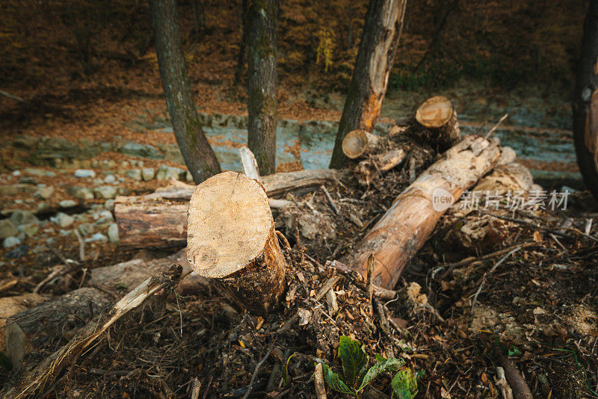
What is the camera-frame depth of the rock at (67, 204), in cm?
526.2
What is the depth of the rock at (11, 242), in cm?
422.3
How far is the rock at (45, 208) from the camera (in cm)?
504.7
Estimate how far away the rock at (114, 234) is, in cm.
447.7
